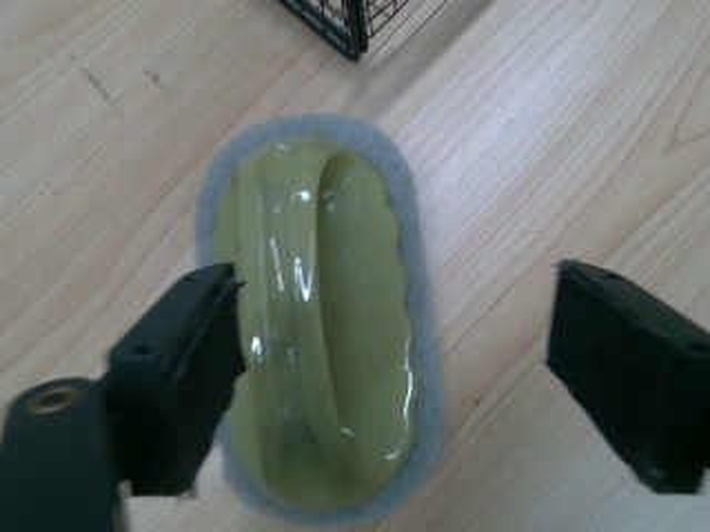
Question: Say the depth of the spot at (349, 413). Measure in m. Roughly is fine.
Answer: 0.14 meters.

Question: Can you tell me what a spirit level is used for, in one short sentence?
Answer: A spirit level is used to check whether a surface is perfectly horizontal or vertical.

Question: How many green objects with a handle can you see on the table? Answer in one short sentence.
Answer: There is one green object with a handle.

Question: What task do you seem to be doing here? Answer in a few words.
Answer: Picking up a handled scrubber

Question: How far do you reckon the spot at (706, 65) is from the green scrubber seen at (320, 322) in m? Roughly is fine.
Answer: 0.17 meters.

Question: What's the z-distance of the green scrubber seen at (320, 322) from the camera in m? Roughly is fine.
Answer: 0.13 meters.

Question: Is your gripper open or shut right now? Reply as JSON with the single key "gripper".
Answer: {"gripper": "open"}

